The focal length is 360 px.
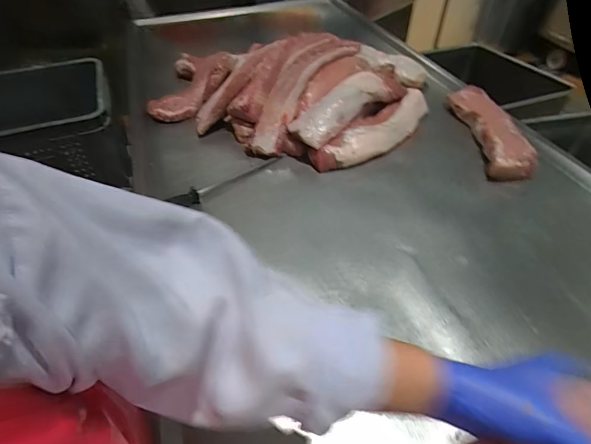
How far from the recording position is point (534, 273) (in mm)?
745

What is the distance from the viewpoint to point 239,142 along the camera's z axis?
1109 millimetres

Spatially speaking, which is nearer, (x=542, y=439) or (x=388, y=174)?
(x=542, y=439)

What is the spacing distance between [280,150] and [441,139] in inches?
20.18

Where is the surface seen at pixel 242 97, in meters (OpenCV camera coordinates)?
(-0.156, -0.367, 1.061)

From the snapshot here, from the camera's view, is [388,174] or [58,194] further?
[388,174]

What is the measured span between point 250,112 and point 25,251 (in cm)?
92.3

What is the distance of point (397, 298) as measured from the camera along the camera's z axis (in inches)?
28.17

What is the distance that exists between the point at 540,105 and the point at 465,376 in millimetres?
1646

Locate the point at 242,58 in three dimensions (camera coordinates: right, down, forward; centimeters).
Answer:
(-17.0, -52.7, 116.0)

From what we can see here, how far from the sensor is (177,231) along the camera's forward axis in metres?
0.32

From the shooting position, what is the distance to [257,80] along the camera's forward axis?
3.554 feet

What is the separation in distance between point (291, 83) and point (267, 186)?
1.130ft

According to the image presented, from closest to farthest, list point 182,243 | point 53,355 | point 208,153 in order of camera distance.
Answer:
point 53,355 < point 182,243 < point 208,153

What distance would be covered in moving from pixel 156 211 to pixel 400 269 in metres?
0.59

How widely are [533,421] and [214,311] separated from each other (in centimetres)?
26.7

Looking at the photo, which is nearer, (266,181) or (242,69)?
(266,181)

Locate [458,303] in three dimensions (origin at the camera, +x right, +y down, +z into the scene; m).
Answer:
(0.324, 0.162, 0.713)

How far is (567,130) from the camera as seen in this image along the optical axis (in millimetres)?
1518

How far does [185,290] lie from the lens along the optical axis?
11.75 inches

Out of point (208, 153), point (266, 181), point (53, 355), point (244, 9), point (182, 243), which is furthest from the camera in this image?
point (244, 9)

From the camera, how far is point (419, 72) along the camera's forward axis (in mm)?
1353

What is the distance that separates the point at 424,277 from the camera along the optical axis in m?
0.76
